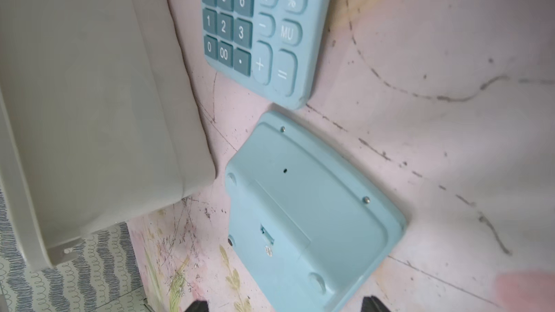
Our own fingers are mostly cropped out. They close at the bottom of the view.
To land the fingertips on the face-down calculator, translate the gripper 0.02 m right, 0.00 m up and 0.05 m forward.
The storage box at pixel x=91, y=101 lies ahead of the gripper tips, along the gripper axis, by 0.11 m.
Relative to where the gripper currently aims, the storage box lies 0.14 m left and 0.06 m up.
